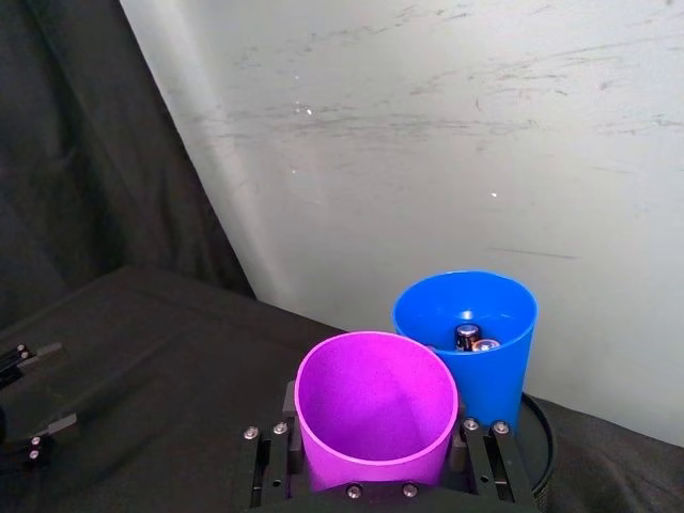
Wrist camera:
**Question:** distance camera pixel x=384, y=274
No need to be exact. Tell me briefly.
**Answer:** About 84 cm.

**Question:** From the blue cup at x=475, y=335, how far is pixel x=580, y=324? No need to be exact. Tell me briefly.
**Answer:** Just about 50 cm.

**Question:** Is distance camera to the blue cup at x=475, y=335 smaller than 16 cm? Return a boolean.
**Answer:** False

